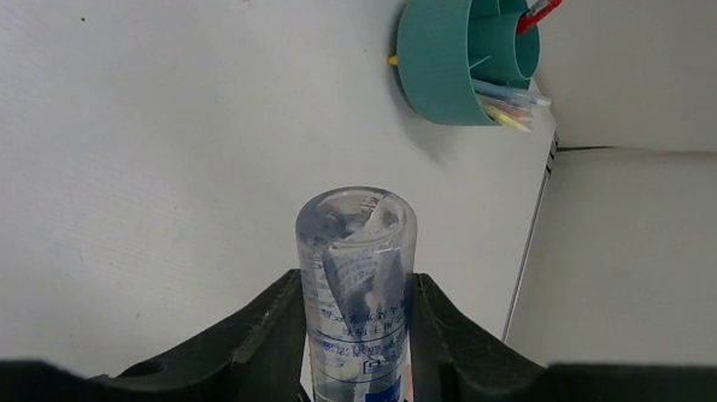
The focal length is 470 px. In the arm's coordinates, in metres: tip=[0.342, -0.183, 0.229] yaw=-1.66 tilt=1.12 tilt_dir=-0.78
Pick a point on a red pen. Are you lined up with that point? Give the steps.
Red pen: at (551, 0)
Going straight down, the gripper lands at: (85, 229)
Offset right in the image: about 0.303 m
Offset up in the image: about 0.180 m
Image right, in the arm's axes = (cos(yaw), sin(yaw)) = (cos(-1.66), sin(-1.66)) = (-0.089, -0.996)
Image up, in the arm's axes = (-sin(yaw), cos(yaw)) = (0.996, -0.089)
Move = offset right * image right + offset up * image up = 0.303 * (-0.089, -0.996) + 0.180 * (0.996, -0.089) = (0.152, -0.318) m
Target = tip + move = (0.342, -0.183) + (0.152, -0.318) = (0.494, -0.501) m
Length of the move = sqrt(0.152^2 + (-0.318)^2) = 0.352 m
Lined up (within 0.02 m)? 0.352 >= 0.02, so no
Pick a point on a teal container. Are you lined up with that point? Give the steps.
Teal container: at (457, 39)
Going straight down, the gripper lands at: (85, 229)
Offset right in the image: about 0.268 m
Offset up in the image: about 0.150 m
Image right, in the arm's axes = (cos(yaw), sin(yaw)) = (cos(-1.66), sin(-1.66)) = (-0.089, -0.996)
Image up, in the arm's axes = (-sin(yaw), cos(yaw)) = (0.996, -0.089)
Move = offset right * image right + offset up * image up = 0.268 * (-0.089, -0.996) + 0.150 * (0.996, -0.089) = (0.126, -0.280) m
Target = tip + move = (0.342, -0.183) + (0.126, -0.280) = (0.468, -0.463) m
Length of the move = sqrt(0.126^2 + (-0.280)^2) = 0.307 m
Lined up (within 0.02 m)? 0.307 >= 0.02, so no
